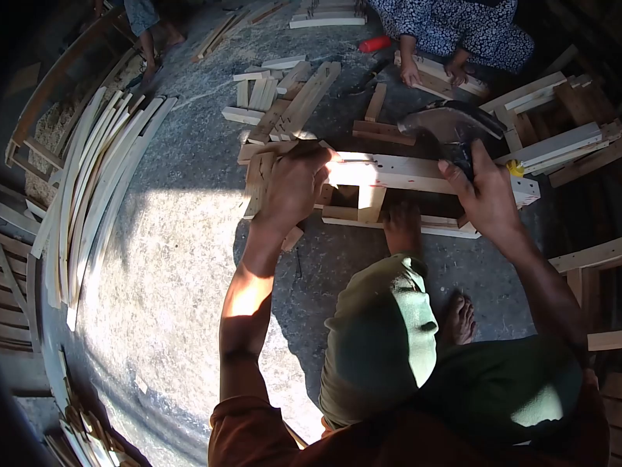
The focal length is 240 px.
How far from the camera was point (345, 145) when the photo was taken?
28.03 inches

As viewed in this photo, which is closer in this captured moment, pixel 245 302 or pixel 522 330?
pixel 245 302

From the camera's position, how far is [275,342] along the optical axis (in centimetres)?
58.6

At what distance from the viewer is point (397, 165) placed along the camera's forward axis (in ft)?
1.130

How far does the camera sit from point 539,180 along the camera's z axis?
1.893 feet

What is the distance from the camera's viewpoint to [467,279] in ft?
1.775

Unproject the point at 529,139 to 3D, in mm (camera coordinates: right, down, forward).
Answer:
(771, -350, 539)

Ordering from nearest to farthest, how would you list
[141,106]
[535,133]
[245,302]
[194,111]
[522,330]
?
[245,302] → [522,330] → [535,133] → [194,111] → [141,106]

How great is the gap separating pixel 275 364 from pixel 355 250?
0.379 meters

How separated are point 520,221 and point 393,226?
1.164 feet

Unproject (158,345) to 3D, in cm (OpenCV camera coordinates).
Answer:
(-54.8, 38.4, 64.6)

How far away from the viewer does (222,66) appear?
105.2cm

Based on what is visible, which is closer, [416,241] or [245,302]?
[245,302]

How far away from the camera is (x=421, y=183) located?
1.158 feet

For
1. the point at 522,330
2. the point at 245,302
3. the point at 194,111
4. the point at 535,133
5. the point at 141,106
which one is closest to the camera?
the point at 245,302

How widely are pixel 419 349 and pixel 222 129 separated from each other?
3.173 feet

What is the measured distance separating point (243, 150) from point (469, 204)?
0.718 m

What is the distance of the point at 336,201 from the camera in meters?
0.641

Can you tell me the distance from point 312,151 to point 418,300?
0.717ft

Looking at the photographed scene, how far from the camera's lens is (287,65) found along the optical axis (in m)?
0.896

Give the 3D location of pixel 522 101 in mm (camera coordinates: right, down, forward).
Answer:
(743, -494, 504)

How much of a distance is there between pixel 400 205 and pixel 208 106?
960 mm

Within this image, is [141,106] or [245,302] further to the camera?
[141,106]
